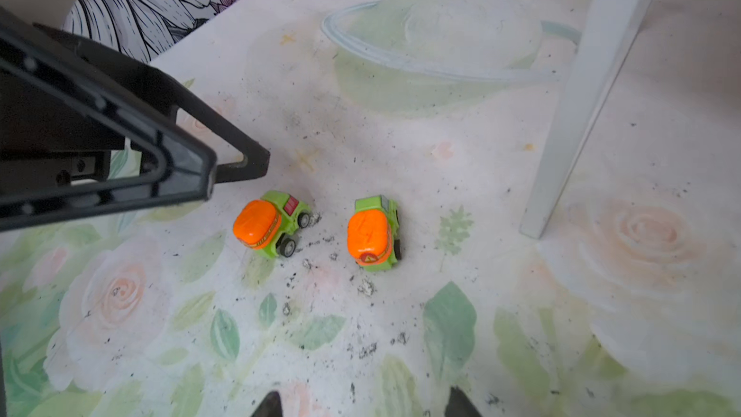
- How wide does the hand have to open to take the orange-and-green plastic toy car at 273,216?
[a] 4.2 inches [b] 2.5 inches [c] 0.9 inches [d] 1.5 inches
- d
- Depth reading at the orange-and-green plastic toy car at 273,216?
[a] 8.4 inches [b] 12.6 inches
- a
